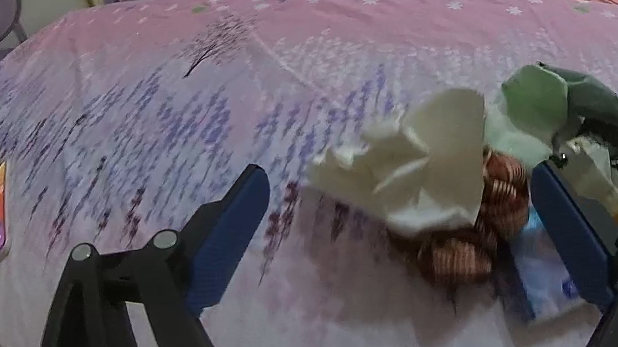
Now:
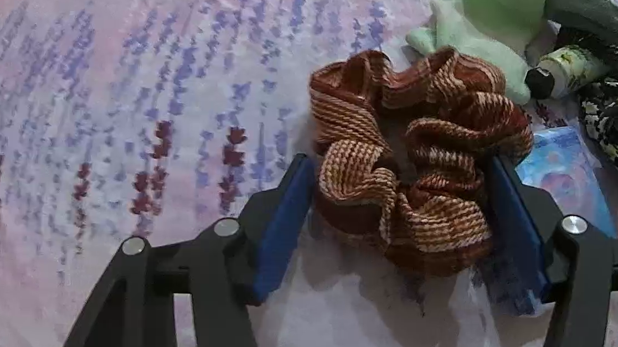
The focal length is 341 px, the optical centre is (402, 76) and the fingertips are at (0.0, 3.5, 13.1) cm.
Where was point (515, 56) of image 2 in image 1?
[541, 144]
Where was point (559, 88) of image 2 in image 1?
[569, 168]
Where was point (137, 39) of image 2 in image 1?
[268, 122]
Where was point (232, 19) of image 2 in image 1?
[341, 116]
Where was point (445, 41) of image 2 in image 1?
[488, 137]
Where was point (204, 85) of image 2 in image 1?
[322, 160]
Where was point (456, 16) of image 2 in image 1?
[499, 117]
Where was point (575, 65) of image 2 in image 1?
[585, 150]
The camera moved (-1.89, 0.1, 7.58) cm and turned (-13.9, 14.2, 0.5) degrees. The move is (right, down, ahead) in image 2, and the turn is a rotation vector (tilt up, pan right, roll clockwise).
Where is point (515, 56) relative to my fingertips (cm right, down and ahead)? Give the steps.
Match in image 1: (541, 144)
Lens distortion: too large to triangulate
Depth ≈ 17.4 cm
Right of the camera ≈ 6.0 cm
Down from the camera ≈ -1.1 cm
From the fingertips = (right, down, depth) − fingertips = (6.0, -1.1, 17.4) − (0.0, 3.5, 13.1) = (6.0, -4.6, 4.3) cm
Would the fingertips close on that exact spot? no
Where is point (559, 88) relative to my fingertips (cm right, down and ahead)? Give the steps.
Match in image 1: (569, 168)
Lens distortion: too large to triangulate
Depth ≈ 16.3 cm
Right of the camera ≈ 8.1 cm
Down from the camera ≈ 0.6 cm
From the fingertips = (right, down, depth) − fingertips = (8.1, 0.6, 16.3) − (0.0, 3.5, 13.1) = (8.1, -2.9, 3.2) cm
Would the fingertips close on that exact spot? no
